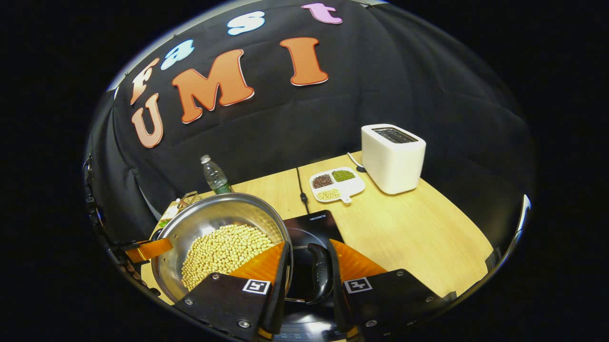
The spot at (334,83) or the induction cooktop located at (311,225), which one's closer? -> The induction cooktop located at (311,225)
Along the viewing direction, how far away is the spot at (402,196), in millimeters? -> 365 millimeters
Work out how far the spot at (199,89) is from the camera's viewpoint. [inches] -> 17.2 inches
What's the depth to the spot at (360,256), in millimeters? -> 100 millimeters
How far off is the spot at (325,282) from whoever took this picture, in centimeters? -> 8.7 centimeters
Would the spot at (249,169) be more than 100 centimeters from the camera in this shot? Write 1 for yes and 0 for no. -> 0
